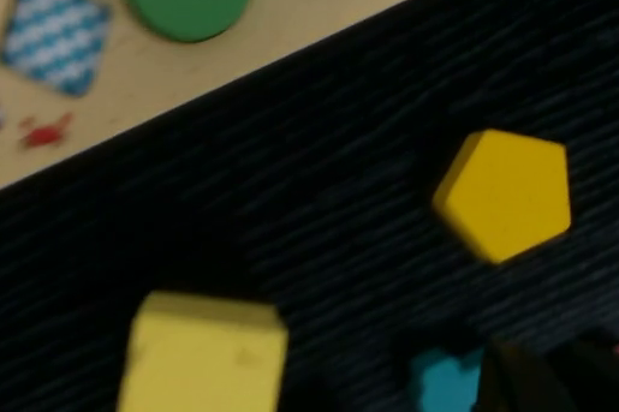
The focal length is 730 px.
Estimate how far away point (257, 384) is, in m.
0.188
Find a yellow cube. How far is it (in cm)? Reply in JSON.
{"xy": [198, 388], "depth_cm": 18.7}
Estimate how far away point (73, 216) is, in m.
0.218
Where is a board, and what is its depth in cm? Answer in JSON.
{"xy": [184, 82], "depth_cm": 22.5}
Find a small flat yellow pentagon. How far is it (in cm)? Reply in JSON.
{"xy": [503, 192], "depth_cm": 20.2}
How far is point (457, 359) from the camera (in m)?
0.220
